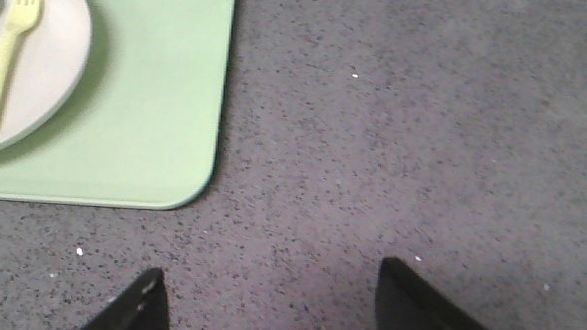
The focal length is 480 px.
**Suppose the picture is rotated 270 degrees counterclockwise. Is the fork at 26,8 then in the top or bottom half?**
top

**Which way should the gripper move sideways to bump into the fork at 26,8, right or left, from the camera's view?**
left

